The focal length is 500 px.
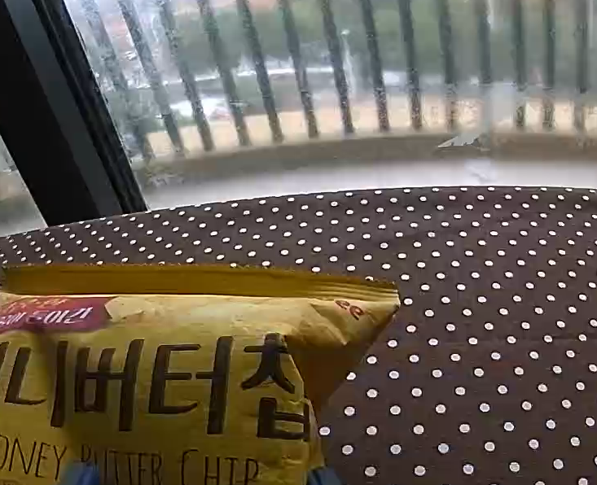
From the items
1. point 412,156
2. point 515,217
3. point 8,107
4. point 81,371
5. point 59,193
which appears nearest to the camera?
point 81,371

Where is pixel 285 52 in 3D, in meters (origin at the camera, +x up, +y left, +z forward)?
(0.175, 0.006, 0.440)

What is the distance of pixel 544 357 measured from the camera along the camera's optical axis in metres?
0.175

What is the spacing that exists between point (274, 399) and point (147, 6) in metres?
0.417

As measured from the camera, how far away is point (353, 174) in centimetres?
50.0

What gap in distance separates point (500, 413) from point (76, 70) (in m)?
0.435

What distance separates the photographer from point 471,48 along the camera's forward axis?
420 mm

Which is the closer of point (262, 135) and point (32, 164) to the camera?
point (32, 164)

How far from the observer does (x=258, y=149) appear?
0.503 meters

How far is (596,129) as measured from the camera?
0.443 meters

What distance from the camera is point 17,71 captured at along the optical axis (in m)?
0.367

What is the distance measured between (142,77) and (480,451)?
1.418 ft

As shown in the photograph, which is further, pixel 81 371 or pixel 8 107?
pixel 8 107

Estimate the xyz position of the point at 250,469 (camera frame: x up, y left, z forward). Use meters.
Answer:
(-0.046, 0.009, 0.095)

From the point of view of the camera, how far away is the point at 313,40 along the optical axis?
1.413 ft

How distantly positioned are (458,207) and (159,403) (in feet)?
0.669

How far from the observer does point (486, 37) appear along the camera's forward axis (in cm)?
41.1
